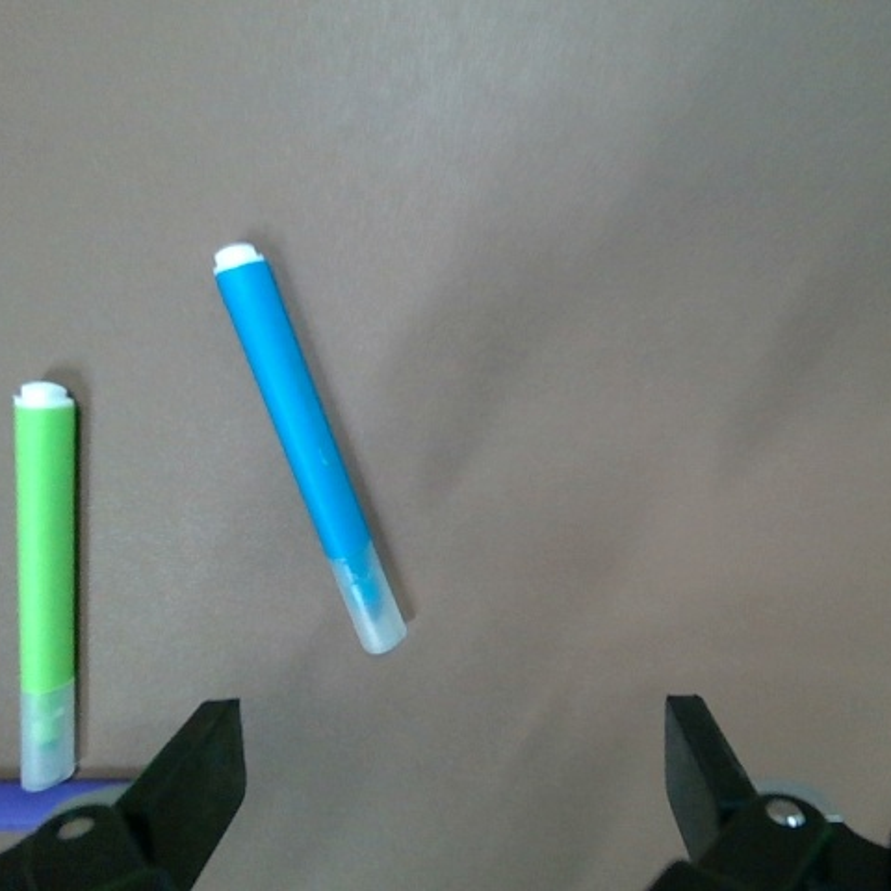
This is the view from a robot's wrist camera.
Operator: Sideways, where's the blue marker located at (x=307, y=446) compared to the fingertips?
Robot: Left: 46 mm
Operator: How much approach distance remains between the fingertips and the blue marker located at (x=307, y=446)?
Robot: 54 mm
Operator: image from the wrist: is it up or down to get on the blue marker located at (x=307, y=446)
Robot: Up
